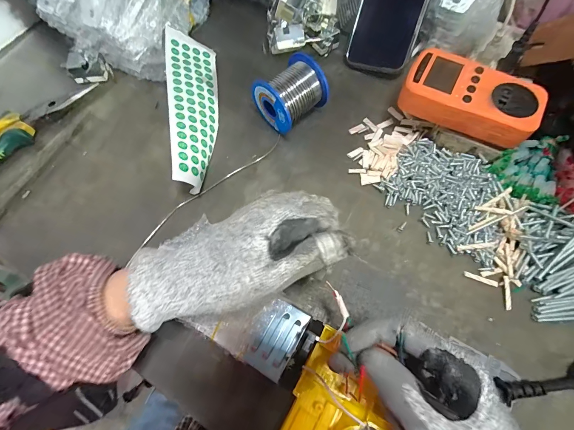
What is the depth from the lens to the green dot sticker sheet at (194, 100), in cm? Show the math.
Opposite edges: (187, 35), (195, 194)
True size across the view ≈ 18.4 cm
Size in pixels = √((195 - 187)² + (194 - 35)²) = 159 px
Focal length ≈ 300 px
Distance = focal length · true size / size in pixels = 300 · 18.4 / 159 = 34.7 cm
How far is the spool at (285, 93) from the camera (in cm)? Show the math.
Opposite edges: (260, 115), (322, 69)
True size across the view ≈ 8.7 cm
Size in pixels = √((322 - 260)² + (115 - 69)²) = 77 px
Distance = focal length · true size / size in pixels = 300 · 8.7 / 77 = 33.9 cm
